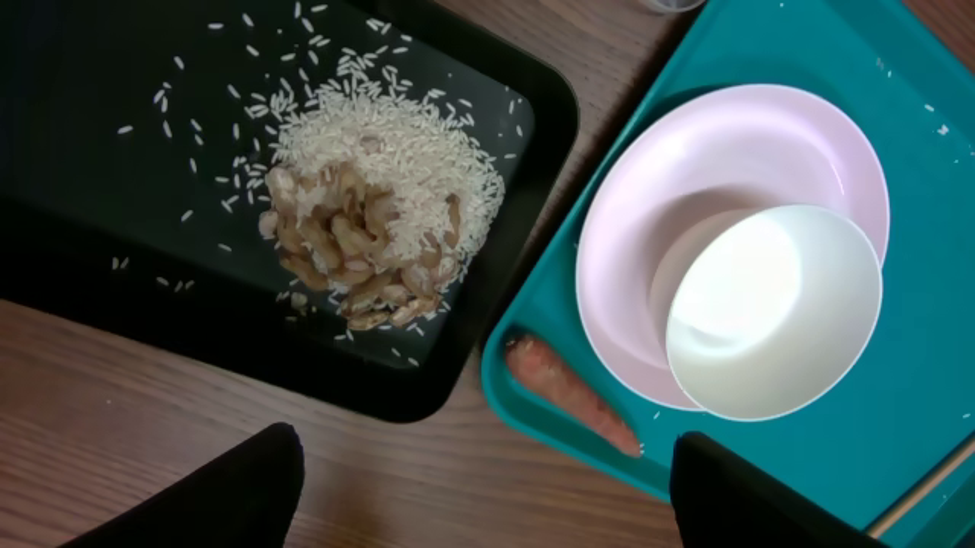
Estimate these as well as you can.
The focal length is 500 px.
- How far am I from the black tray near column 92, row 229, measured at the fingertips? (Unit: centimeters)
- approx 24.7 cm
- the pale plate near column 655, row 200 less than 49 cm from the end effector fingertips
Answer yes or no.
- yes
- What left-right shift would put the TCP in line with the white bowl near column 776, row 311? (Unit: centimeters)
- Should be 17.4 cm right.
- find the forward offset of the white bowl near column 776, row 311 from the fingertips along the gripper's axis
(Unit: centimeters)
- Roughly 18.6 cm.
